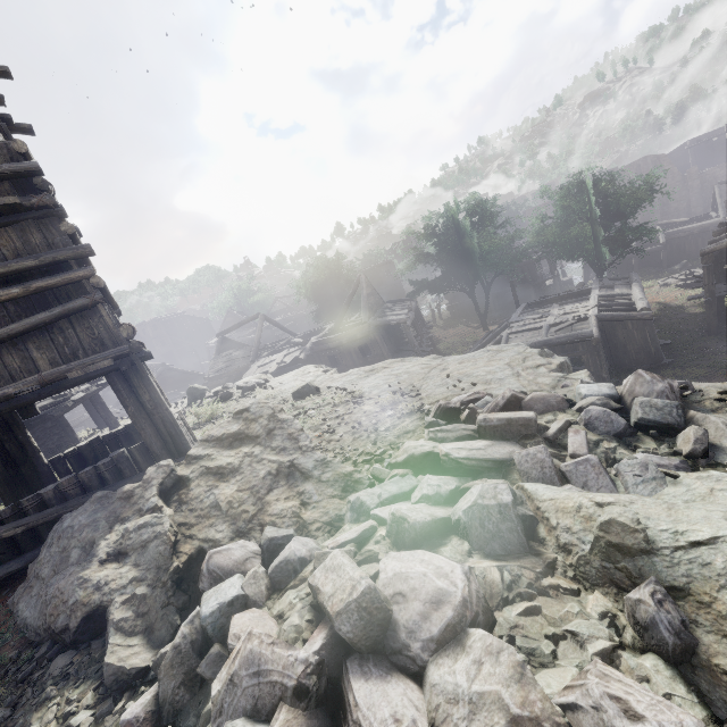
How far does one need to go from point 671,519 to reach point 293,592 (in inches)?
110

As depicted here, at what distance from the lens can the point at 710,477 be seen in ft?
9.57

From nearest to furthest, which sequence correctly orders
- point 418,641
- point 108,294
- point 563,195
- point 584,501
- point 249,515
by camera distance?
1. point 418,641
2. point 584,501
3. point 249,515
4. point 108,294
5. point 563,195

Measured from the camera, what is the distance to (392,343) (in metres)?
28.1

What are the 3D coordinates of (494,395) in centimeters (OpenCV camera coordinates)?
(222, 55, 616)

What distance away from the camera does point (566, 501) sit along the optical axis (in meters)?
2.91

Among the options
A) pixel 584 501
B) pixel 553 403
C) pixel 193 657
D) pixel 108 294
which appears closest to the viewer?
pixel 584 501

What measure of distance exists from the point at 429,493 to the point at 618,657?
1698 millimetres

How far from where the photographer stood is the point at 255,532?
13.5ft

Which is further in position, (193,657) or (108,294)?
(108,294)

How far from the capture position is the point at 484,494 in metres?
3.06

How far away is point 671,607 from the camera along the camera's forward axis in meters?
2.11

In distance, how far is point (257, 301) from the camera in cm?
6406

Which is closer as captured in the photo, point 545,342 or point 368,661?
point 368,661

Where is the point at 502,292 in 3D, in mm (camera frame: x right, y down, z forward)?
(16449, -8392, 42969)

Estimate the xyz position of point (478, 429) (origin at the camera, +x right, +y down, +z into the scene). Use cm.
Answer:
(139, 80, 439)

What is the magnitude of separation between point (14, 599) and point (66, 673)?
8.37 ft

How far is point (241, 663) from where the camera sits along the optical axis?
91.7 inches

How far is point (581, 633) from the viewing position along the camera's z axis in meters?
2.20

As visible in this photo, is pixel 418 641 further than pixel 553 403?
No

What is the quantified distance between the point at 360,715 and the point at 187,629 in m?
1.90

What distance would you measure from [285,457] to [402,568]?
2602 millimetres

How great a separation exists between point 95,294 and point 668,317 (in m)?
31.5
